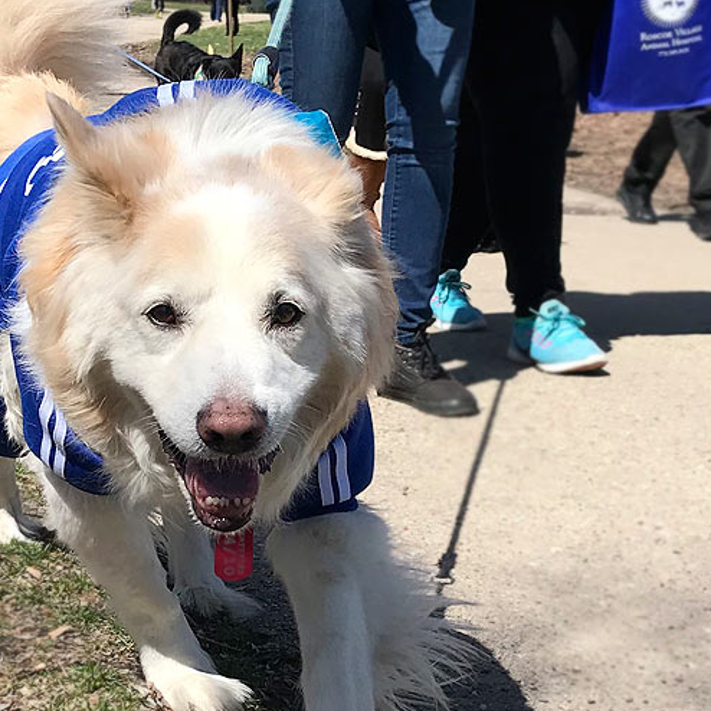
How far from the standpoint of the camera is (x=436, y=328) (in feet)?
17.9

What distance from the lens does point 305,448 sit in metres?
2.25

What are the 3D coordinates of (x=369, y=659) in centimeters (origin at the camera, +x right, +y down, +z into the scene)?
(3, 59, 242)

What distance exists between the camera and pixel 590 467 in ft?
13.5

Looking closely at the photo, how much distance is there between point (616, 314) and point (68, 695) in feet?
12.6

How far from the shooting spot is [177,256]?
6.70 ft

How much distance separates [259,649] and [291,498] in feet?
2.28

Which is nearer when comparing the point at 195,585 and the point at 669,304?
the point at 195,585

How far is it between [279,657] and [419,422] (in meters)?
1.66

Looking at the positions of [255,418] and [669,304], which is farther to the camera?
[669,304]

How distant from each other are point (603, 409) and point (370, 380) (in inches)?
97.7

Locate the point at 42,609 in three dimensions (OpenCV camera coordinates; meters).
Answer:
(-0.73, 0.59, 2.92)

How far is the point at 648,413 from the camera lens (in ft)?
15.0

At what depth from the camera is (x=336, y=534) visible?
241 cm

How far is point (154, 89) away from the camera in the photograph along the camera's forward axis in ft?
9.16

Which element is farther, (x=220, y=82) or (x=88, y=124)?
(x=220, y=82)

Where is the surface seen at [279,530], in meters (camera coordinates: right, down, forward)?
(-0.15, 0.34, 2.44)

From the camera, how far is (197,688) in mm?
2535

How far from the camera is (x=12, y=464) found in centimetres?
326

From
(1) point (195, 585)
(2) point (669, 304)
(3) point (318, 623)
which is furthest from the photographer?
(2) point (669, 304)

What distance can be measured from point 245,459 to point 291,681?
2.96ft

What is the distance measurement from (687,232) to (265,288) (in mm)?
6330

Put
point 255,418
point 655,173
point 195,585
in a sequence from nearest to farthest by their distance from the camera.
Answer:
point 255,418, point 195,585, point 655,173
